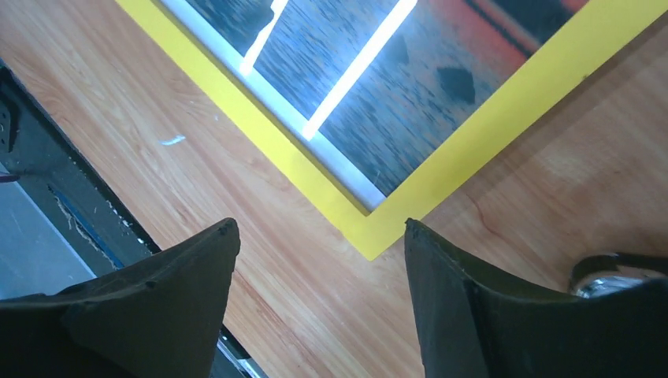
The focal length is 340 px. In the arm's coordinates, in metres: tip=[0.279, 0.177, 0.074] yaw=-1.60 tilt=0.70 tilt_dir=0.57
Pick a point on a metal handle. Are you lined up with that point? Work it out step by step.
Metal handle: at (614, 275)
Going straight down, the gripper lands at: (360, 192)
Gap right in the picture ~ 0.115 m
Gap up in the picture ~ -0.012 m
Picture right, in the arm's axes = (cos(yaw), sin(yaw)) = (cos(-1.60), sin(-1.60)) = (-0.029, -1.000)
Picture up, in the arm's axes = (-sin(yaw), cos(yaw)) = (1.000, -0.029)
Move = gap right * picture right + gap up * picture up = 0.115 * (-0.029, -1.000) + (-0.012) * (1.000, -0.029) = (-0.015, -0.115) m
Target = tip + move = (0.279, 0.177) + (-0.015, -0.115) = (0.264, 0.062) m
Distance to move = sqrt((-0.015)**2 + (-0.115)**2) = 0.116 m
Lined up (within 0.02 m)? 0.116 >= 0.02, so no
